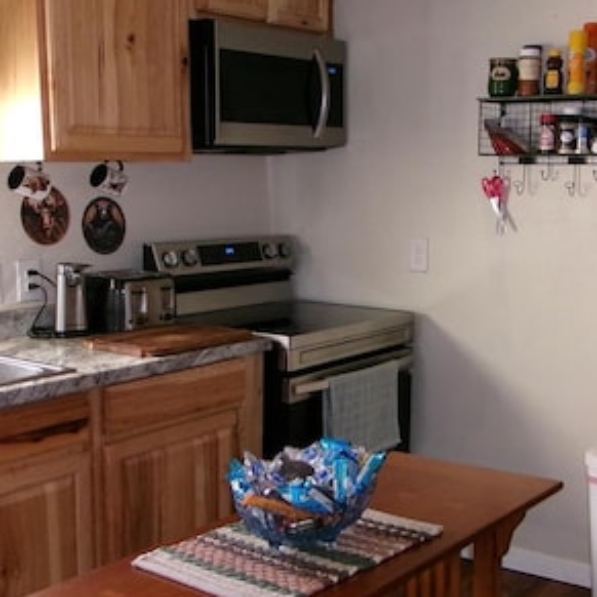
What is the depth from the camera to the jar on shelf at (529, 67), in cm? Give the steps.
Edges: (529, 44), (529, 96)
True size parallel to the image plane ≈ 16.9 cm
Size in the image = 96 - 44 = 52 px
Focal length ≈ 1020 px
Depth = focal length · true size / size in the image = 1020 · 16.9 / 52 = 331.5 cm
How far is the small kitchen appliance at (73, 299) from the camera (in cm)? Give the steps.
Edges: (70, 262), (70, 335)
True size parallel to the image plane ≈ 22.9 cm
Size in the image = 335 - 262 = 73 px
Depth = focal length · true size / size in the image = 1020 · 22.9 / 73 = 320.0 cm
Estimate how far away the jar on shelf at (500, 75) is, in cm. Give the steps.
Edges: (502, 56), (502, 98)
True size parallel to the image plane ≈ 13.7 cm
Size in the image = 98 - 56 = 42 px
Depth = focal length · true size / size in the image = 1020 · 13.7 / 42 = 332.7 cm
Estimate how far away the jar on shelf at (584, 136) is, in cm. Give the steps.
Edges: (587, 116), (583, 157)
True size parallel to the image plane ≈ 13.2 cm
Size in the image = √((587 - 583)² + (157 - 116)²) = 41 px
Depth = focal length · true size / size in the image = 1020 · 13.2 / 41 = 328.4 cm
